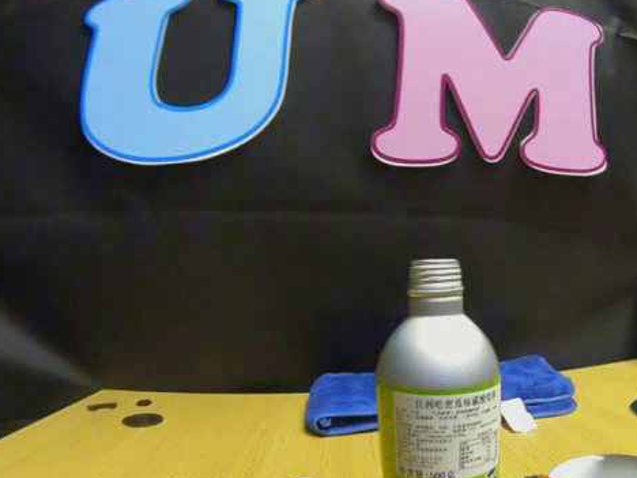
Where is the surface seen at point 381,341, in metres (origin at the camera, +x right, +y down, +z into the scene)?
(0.085, 0.161, 0.584)

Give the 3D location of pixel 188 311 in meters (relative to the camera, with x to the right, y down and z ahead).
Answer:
(-0.187, 0.109, 0.590)

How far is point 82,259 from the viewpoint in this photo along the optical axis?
584 millimetres

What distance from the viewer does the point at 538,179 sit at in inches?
22.68

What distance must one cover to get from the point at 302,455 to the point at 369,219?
347mm

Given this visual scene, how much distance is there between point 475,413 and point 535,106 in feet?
1.836

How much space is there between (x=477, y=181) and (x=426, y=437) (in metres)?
0.483

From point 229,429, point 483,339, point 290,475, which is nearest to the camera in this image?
point 483,339

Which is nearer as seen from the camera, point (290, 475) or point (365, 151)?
point (290, 475)

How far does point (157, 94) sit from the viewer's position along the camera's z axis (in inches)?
22.27

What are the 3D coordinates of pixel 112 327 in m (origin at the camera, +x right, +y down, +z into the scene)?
(-0.316, 0.137, 0.591)

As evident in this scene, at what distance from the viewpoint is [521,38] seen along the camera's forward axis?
0.557 metres

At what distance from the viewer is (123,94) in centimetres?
56.6

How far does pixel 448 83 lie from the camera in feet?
1.847

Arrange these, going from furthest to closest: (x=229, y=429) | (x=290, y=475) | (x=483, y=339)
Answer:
(x=229, y=429)
(x=290, y=475)
(x=483, y=339)

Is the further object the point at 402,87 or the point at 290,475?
the point at 402,87

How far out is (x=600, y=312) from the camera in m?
0.587

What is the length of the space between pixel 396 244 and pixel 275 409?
0.983 feet

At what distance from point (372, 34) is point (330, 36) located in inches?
2.36

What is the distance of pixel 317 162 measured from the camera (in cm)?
57.7

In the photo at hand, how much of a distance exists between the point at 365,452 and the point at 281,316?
25.5 centimetres

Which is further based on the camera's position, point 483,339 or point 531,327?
point 531,327

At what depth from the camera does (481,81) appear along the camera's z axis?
1.841 feet
